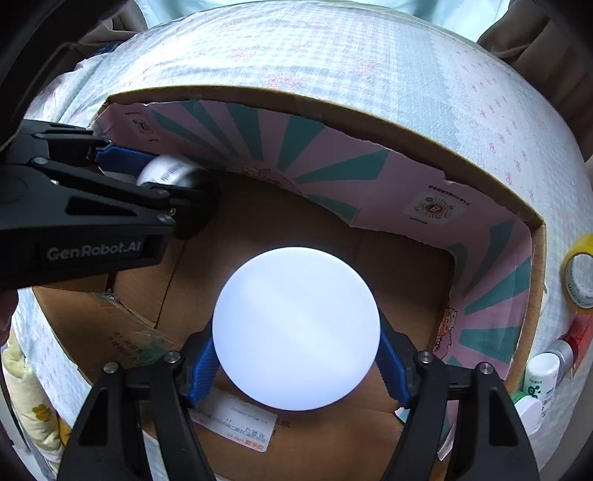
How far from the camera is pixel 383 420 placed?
123mm

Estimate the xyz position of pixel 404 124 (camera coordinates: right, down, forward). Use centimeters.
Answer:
(10.6, -12.7, 18.0)

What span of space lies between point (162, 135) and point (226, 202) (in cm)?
8.1

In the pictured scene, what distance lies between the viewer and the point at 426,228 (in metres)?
0.133

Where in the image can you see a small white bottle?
(539, 377)

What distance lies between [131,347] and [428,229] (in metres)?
0.215

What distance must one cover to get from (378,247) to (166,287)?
177 mm

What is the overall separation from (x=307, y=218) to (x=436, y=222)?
0.304ft

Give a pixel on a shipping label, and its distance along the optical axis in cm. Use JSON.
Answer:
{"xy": [234, 426], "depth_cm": 9.2}

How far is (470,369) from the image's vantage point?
2.43 inches

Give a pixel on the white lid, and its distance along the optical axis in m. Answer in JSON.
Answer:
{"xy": [297, 328], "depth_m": 0.081}

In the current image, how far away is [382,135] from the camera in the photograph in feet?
0.266

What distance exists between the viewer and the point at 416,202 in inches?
4.33

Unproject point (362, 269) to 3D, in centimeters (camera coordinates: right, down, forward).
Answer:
(4.8, 1.2, 16.2)

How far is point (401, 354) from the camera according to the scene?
7.4 centimetres

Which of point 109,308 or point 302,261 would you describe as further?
point 109,308

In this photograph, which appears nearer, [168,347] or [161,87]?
[161,87]

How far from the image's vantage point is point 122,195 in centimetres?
6.6

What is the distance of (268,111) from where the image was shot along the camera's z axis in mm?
93

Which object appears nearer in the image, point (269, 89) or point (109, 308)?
point (269, 89)
